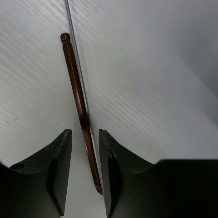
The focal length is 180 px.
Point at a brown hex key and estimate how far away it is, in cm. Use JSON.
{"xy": [75, 77], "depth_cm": 15.2}
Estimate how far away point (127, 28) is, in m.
0.151
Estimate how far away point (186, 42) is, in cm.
16.0
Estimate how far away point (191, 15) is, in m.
0.155
